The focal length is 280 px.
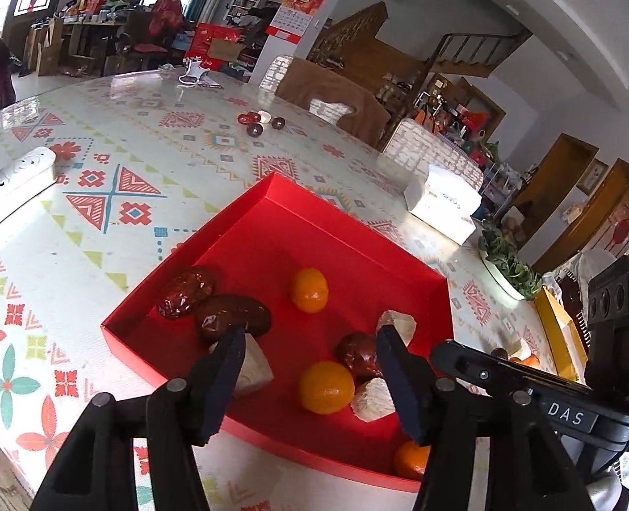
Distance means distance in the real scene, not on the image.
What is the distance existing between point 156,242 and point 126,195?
7.2 centimetres

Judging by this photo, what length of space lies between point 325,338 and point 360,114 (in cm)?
87.8

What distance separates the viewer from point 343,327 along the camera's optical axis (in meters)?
0.227

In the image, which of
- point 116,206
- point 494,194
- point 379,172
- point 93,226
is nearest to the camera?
point 93,226

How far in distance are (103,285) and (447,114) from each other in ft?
11.027

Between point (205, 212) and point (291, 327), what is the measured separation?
0.141 metres

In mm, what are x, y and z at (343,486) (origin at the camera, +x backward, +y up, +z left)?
(-132, -150, -19)

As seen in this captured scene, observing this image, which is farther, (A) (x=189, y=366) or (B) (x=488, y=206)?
(B) (x=488, y=206)

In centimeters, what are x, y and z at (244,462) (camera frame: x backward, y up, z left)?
(-12.3, -12.0, 4.0)

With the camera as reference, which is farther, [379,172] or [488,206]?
[488,206]

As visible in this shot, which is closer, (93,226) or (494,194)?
(93,226)

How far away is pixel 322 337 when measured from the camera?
0.689ft

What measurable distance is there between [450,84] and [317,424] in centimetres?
345.0

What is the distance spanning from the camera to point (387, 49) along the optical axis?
3.500m

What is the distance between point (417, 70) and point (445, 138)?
1942mm

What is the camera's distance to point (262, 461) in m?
0.127

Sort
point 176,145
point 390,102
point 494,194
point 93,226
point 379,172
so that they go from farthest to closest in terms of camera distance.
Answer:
point 494,194
point 390,102
point 379,172
point 176,145
point 93,226

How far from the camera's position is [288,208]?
0.307 meters

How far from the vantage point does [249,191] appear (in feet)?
0.804

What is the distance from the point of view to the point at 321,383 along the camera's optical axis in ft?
0.483

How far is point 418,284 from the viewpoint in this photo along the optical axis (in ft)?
1.030

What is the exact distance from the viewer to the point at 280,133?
0.490 meters

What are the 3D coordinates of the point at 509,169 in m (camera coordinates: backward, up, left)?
(-3.181, 1.273, -2.881)
